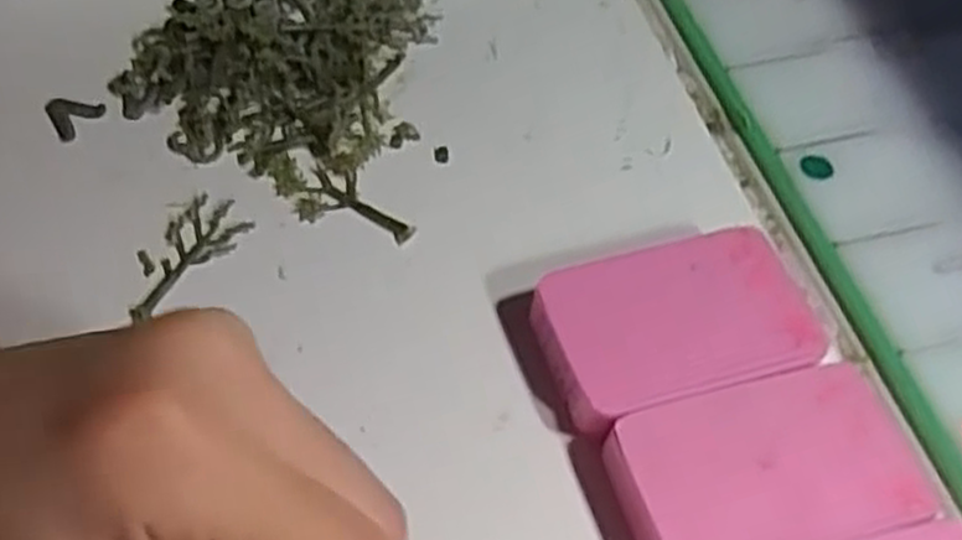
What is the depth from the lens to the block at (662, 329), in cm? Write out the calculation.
Opposite edges: (545, 362), (795, 282)
Real span parallel to the image plane ≈ 7.4 cm
Apparent span = √((795 - 545)² + (362 - 282)²) = 262 px
Focal length ≈ 950 px
Distance from the camera = focal length × real span / apparent span = 950 × 7.4 / 262 = 26.8 cm
